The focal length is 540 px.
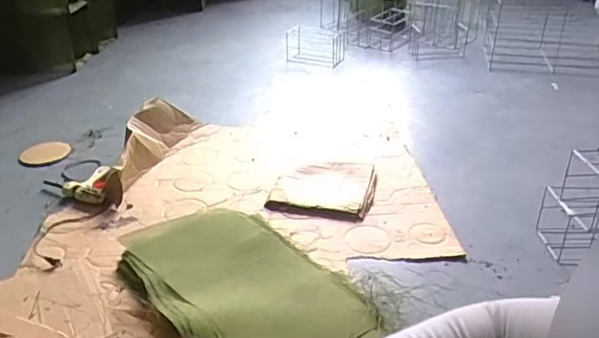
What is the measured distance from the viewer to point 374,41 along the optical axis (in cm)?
266.3

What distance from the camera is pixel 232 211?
4.837 ft

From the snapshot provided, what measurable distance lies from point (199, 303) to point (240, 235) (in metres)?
0.264

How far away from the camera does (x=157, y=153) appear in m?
1.749

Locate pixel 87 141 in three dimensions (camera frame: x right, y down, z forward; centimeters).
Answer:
(-73.4, -9.4, 185.7)

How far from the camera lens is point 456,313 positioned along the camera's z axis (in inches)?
14.14

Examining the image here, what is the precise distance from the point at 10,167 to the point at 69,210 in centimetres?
38.1

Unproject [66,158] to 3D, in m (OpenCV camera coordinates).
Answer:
(-0.754, -0.032, 1.736)

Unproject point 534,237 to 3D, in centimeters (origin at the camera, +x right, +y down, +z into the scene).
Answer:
(59.6, 17.3, 136.2)

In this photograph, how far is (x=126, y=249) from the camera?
129.9cm

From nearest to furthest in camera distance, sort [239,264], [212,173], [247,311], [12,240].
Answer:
1. [247,311]
2. [239,264]
3. [12,240]
4. [212,173]

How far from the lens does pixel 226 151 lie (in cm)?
179.9

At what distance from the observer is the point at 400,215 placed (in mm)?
1457

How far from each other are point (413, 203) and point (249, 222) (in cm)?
46.6

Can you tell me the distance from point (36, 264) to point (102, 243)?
6.14 inches

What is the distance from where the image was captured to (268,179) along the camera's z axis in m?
1.753

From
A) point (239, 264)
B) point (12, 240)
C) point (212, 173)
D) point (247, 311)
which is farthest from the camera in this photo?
point (212, 173)

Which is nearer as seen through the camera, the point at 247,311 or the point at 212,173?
the point at 247,311

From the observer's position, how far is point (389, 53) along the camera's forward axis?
265.1cm

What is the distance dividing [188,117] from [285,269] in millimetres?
844

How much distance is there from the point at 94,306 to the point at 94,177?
54.2cm

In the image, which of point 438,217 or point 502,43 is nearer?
point 438,217

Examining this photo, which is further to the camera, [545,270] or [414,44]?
[414,44]
